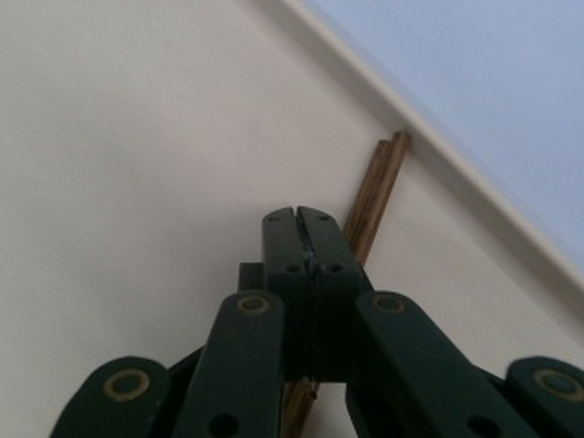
What distance separates the spot at (143, 99) from the camera? Answer in m. Round it. Number only.

0.11

camera to the chopsticks near (376, 188) distance pls
Answer in m. Round it. Number only.

0.11

Compute the depth of the spot at (176, 110) in camera coordinates. Answer in m. Round it. Number only.

0.11

Any idea how far the spot at (261, 28) is from the chopsticks near (376, 188)? Answer in m. Round it. Number only.

0.06

Guess how far the spot at (500, 31) is from the lens. Answer in m. Round it. Number only.

0.12

How far is the spot at (278, 139) from where the picture was taken? Answer in m. Round it. Number only.

0.11

How far would I have to move to get from the spot at (500, 31) to the spot at (583, 61) in a straight line? Answer in m. Round it. Number only.

0.02

